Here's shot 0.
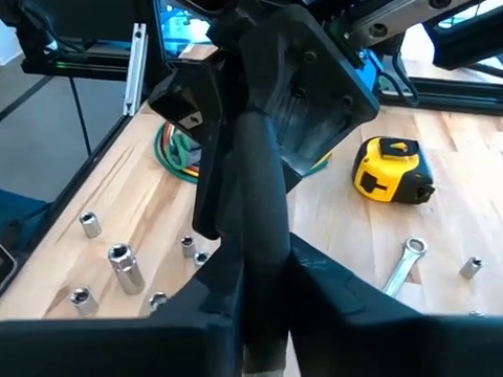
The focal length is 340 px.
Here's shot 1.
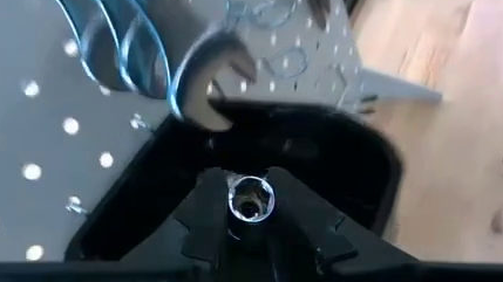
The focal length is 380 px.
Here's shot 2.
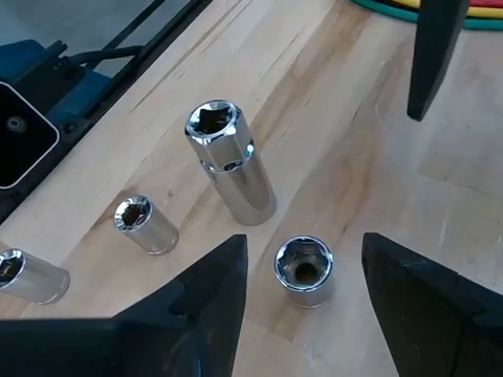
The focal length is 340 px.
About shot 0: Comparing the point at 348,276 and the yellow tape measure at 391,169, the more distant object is the yellow tape measure at 391,169.
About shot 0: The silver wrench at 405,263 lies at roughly 35.4 cm from the camera.
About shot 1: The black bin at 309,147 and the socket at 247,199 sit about 8.8 cm from each other.
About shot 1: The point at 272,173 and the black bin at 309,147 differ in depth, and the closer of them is the point at 272,173.
